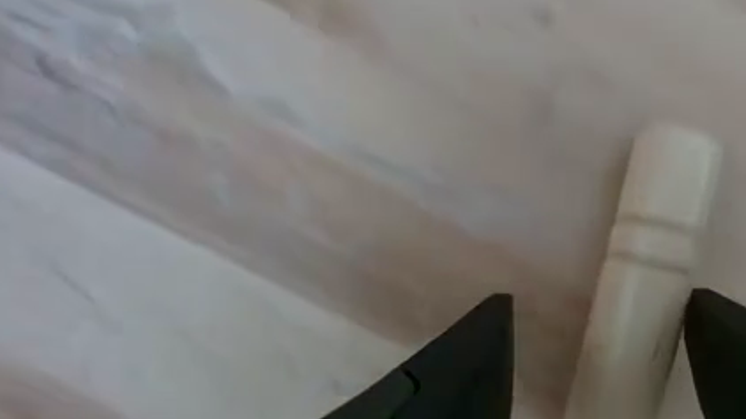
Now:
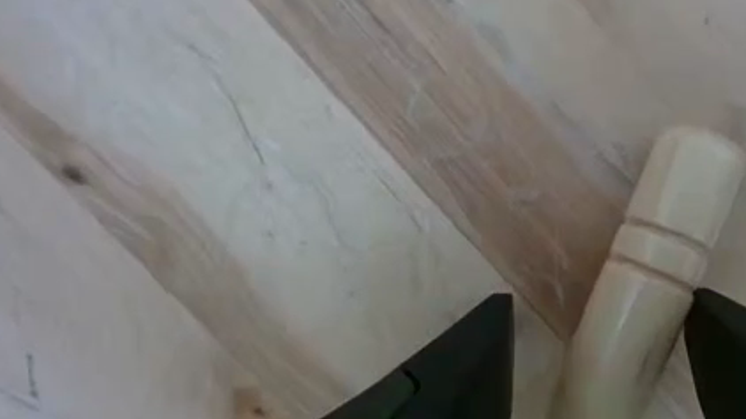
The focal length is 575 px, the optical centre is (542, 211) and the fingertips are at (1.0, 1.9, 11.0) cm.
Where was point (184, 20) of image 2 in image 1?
out of view
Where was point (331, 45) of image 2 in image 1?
[121, 171]
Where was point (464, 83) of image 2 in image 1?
[264, 161]
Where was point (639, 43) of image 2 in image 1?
[419, 64]
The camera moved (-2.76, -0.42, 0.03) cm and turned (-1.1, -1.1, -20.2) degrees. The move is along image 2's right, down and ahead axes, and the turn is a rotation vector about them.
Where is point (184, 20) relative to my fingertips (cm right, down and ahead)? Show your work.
In image 1: out of view, so can't triangulate
Depth ~ 9.9 cm
Right of the camera = (x - centre x) * depth / focal length = (184 - 542) * 9.9 / 575 = -6.2 cm
Down from the camera = (y - centre y) * depth / focal length = (20 - 211) * 9.9 / 575 = -3.3 cm
From the fingertips = (right, down, depth) - fingertips = (-6.2, -3.3, 9.9) - (1.0, 1.9, 11.0) = (-7.2, -5.2, -1.1) cm
If I closed now, would that point be between the fingertips? no
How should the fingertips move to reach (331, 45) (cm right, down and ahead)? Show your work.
In image 1: (121, 171)
Lens distortion: small
With the camera's turn undone = (121, 171) rotated by (1.1, 1.1, 20.2) degrees = (177, 21)
Parallax in x = 177 - 331 = -154 px
Pixels from centre = 177 - 542 = -365 px
Depth = (focal length * move right - pixels from centre * move ahead) / parallax = (575 * (-2.76) - (-365) * 0.03) / (-154) = (-1587 - (-10.95)) / (-154) = -1576.05 / (-154) = 10.2 cm
Right of the camera = (x - centre x) * depth / focal length = (331 - 542) * 10.2 / 575 = -3.7 cm
Down from the camera = (y - centre y) * depth / focal length = (45 - 211) * 10.2 / 575 = -2.9 cm
From the fingertips = (right, down, depth) - fingertips = (-3.7, -2.9, 10.2) - (1.0, 1.9, 11.0) = (-4.7, -4.8, -0.8) cm
If I closed now, would that point be between the fingertips? no
